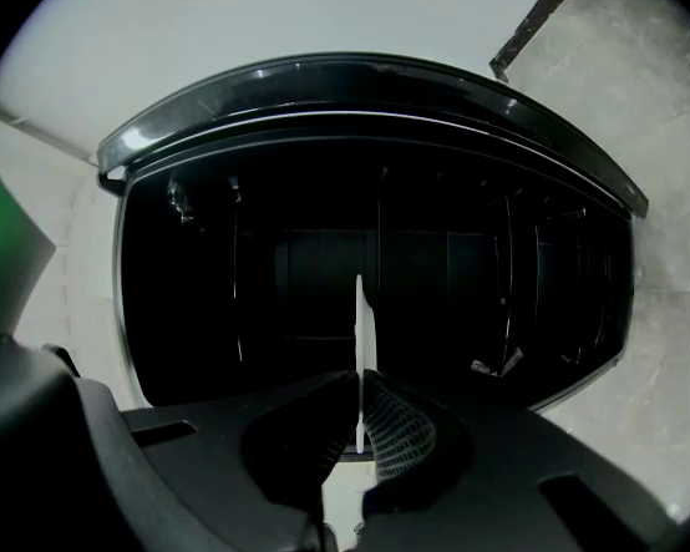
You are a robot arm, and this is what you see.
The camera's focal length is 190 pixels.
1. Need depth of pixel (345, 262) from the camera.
475 millimeters
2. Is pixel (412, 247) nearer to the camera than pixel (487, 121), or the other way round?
pixel (487, 121)
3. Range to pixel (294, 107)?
133 millimeters
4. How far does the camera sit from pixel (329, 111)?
137 millimeters
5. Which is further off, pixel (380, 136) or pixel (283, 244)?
pixel (283, 244)
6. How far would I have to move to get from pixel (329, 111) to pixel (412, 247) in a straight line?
390 millimeters
